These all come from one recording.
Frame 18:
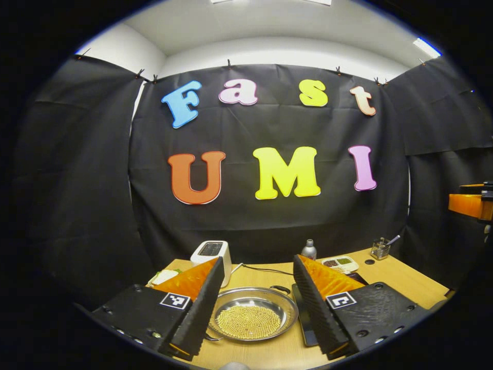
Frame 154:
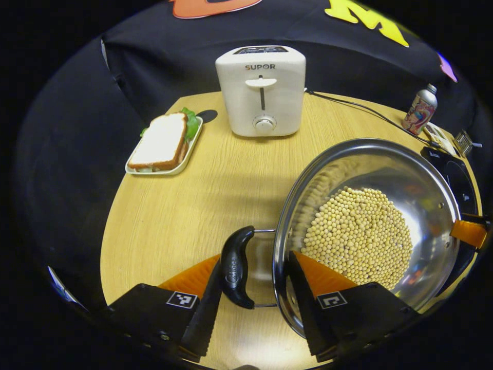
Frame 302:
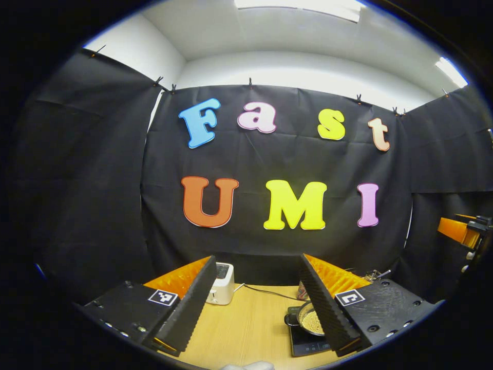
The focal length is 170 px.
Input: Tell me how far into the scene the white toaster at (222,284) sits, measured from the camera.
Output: 0.54 m.
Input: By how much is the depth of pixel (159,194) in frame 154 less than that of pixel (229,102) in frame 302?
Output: 0.75 m.
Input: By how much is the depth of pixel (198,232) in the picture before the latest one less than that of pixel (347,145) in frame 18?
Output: 0.61 m.
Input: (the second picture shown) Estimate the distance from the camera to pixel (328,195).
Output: 0.18 m.
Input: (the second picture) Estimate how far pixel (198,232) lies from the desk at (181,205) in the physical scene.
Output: 0.05 m.
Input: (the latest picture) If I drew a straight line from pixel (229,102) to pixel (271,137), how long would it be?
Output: 0.41 m.
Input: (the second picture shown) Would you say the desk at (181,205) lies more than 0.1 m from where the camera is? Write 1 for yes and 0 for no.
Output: 1
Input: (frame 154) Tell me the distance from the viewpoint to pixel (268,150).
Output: 0.24 m.
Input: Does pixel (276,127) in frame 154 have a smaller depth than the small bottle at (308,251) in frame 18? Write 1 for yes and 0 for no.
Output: 1
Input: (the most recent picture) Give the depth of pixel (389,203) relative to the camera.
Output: 0.77 m.
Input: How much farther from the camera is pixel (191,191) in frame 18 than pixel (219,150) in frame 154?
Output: 0.55 m.
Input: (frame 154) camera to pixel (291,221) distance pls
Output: 0.12 m.
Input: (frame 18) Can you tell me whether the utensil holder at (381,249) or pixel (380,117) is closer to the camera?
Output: The utensil holder at (381,249).
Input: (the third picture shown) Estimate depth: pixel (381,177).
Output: 0.81 m.
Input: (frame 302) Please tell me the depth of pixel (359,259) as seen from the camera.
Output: 0.78 m.
